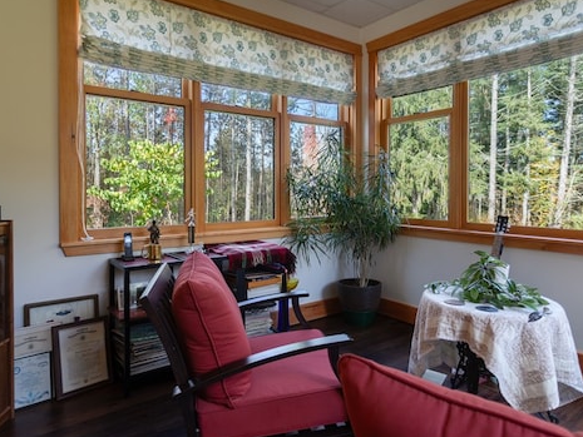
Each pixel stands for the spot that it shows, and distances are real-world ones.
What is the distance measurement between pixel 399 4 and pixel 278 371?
323cm

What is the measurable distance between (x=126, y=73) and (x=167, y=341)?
2030 millimetres

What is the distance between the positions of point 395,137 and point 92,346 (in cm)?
308

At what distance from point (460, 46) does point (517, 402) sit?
2624 millimetres

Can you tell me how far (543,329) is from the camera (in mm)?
1776

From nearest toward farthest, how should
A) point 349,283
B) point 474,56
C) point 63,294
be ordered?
point 63,294, point 474,56, point 349,283

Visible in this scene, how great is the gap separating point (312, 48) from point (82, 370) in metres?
3.16

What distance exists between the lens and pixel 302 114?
3.61m

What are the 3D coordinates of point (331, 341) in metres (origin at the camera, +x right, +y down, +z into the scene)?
(0.16, 0.50, 1.59)

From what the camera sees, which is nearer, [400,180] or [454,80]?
[454,80]

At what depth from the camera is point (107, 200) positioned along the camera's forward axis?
2591 millimetres

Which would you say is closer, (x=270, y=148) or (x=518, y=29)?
(x=518, y=29)

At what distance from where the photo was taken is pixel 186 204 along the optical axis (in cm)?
294

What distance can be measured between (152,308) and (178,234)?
1.55 m

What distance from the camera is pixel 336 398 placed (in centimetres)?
152

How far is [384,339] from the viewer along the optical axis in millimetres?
3187

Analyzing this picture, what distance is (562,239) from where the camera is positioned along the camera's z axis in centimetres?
265

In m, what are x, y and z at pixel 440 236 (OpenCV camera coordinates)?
(1.30, 0.15, 3.35)

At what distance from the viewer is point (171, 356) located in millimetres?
1423

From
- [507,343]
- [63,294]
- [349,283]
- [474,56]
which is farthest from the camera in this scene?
[349,283]

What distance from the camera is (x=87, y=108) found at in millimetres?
2489

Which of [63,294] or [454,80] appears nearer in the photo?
[63,294]

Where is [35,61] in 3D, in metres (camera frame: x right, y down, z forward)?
(-1.55, -0.95, 2.24)
